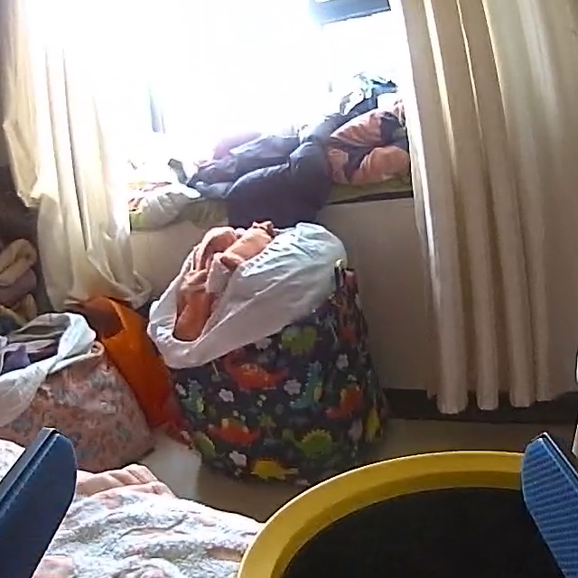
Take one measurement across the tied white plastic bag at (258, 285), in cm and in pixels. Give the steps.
Actual size ≈ 50.6 cm
Endpoints: (149, 333), (344, 248)
Size in the image = √((344 - 149)² + (333 - 248)²) = 213 px
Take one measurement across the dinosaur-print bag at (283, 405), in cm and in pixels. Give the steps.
Actual size ≈ 51.2 cm
Endpoints: (201, 457), (368, 353)
Size in the image = √((368 - 201)² + (457 - 353)²) = 197 px
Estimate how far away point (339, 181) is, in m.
1.527
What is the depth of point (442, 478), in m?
0.372
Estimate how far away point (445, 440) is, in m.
1.396
